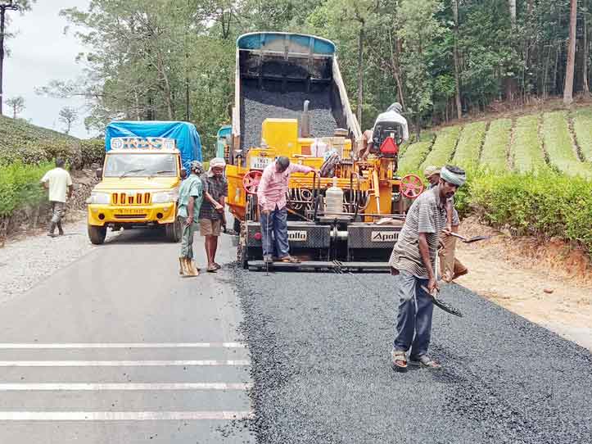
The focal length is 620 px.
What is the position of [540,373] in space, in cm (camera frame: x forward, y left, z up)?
(513, -201, -125)

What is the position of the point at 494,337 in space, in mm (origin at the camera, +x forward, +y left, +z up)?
(6201, -1967, -1142)

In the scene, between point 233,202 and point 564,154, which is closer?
point 233,202

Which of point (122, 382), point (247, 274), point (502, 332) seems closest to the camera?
point (122, 382)

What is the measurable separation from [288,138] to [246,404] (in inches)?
277

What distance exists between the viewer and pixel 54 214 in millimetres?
14005

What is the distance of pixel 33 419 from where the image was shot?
13.5ft

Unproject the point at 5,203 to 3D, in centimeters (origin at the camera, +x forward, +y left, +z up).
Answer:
(1240, 584, 37)

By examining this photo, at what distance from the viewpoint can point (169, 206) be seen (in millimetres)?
12709

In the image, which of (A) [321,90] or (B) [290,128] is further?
(A) [321,90]

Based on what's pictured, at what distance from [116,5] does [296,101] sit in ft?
84.1

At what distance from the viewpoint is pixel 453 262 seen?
5822 millimetres

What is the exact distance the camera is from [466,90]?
183 ft

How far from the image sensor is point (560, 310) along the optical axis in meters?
7.84

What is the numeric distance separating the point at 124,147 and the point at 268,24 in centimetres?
3265

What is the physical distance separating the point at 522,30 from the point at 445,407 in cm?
5793

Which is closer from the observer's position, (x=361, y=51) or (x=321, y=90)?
(x=321, y=90)

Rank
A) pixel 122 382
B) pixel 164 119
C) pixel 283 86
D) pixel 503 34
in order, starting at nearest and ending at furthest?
pixel 122 382 < pixel 283 86 < pixel 164 119 < pixel 503 34

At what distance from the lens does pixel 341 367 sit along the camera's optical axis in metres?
5.14

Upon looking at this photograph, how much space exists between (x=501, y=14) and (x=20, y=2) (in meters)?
41.8

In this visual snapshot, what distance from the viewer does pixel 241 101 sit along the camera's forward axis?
44.2ft

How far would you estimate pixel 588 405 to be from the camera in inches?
176

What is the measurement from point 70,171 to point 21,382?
18125 mm
